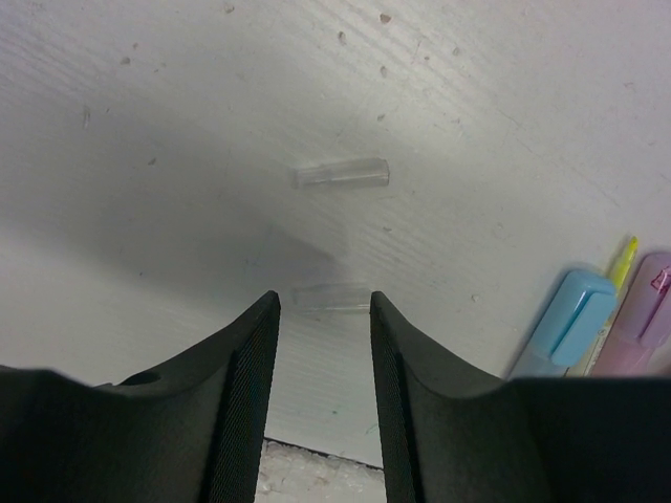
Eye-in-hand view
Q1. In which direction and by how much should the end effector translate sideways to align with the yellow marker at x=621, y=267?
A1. Right 14.0 cm

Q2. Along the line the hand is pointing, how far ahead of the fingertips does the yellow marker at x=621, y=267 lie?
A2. 4.1 cm

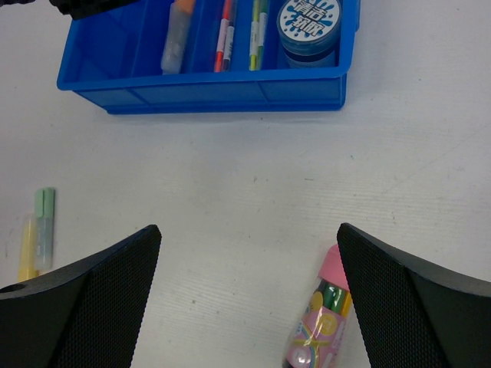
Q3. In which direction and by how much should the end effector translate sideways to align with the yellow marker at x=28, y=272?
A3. Left 30.8 cm

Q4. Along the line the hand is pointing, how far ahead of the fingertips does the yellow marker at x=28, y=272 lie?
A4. 9.2 cm

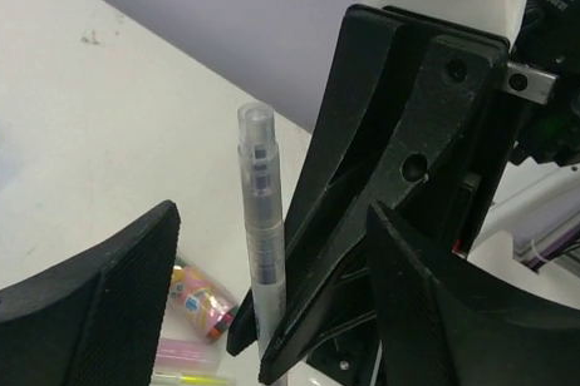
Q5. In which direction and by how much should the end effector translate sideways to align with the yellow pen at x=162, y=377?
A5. Left 10.8 cm

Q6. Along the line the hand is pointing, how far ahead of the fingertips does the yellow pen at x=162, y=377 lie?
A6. 5.8 cm

